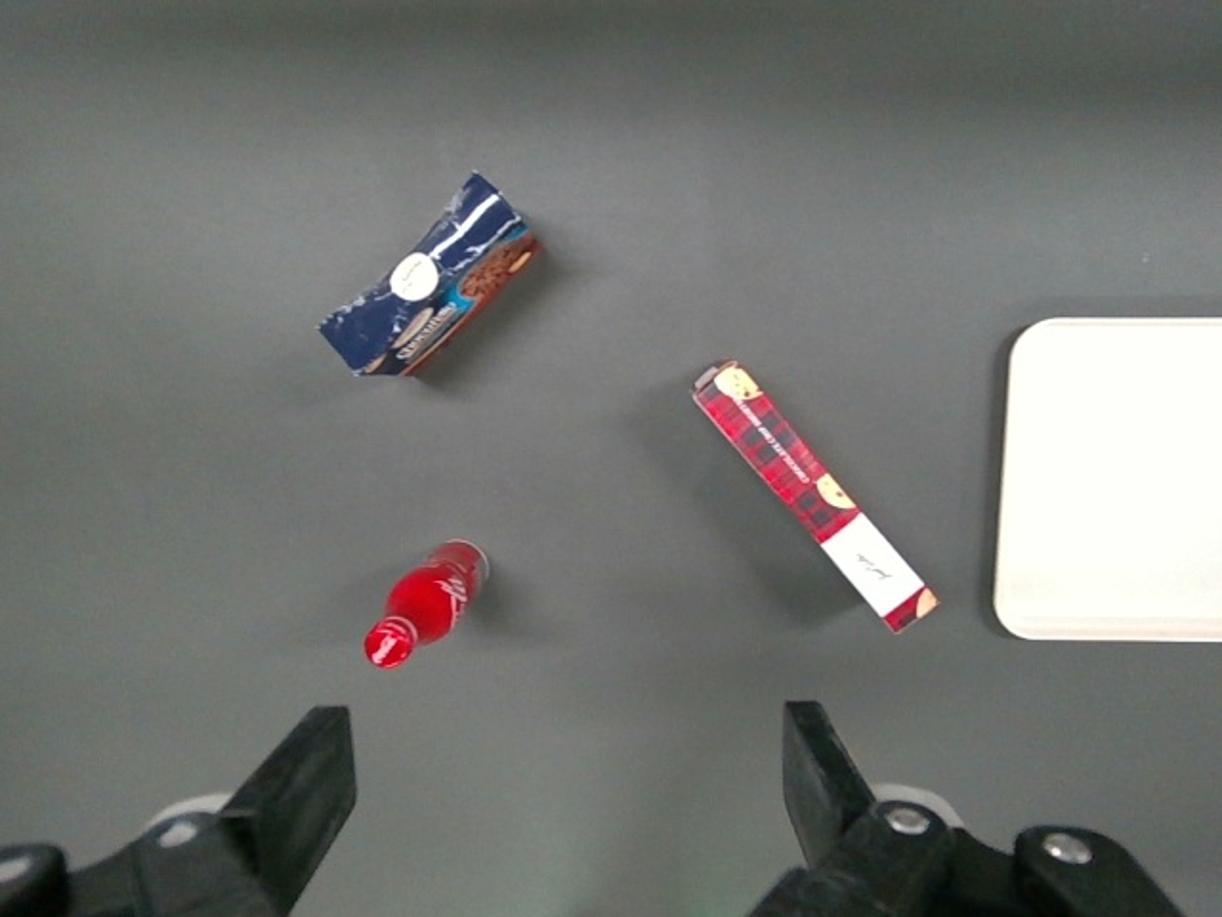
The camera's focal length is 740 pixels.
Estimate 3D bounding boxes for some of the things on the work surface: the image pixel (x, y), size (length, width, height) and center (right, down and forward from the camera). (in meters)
red bottle: [422, 608]; [0.045, 0.043, 0.179]; [-0.127, 0.098, 0.546] m

